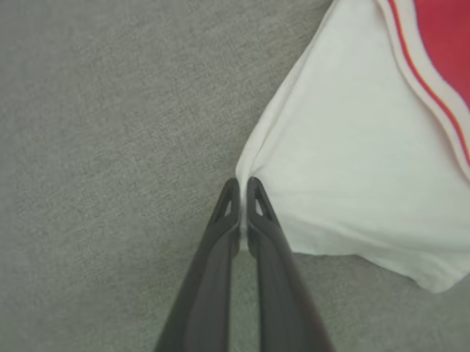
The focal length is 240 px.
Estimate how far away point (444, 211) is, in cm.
10.7
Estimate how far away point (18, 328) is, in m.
0.15
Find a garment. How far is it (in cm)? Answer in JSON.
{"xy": [349, 155], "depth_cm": 11.5}
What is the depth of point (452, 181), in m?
0.11
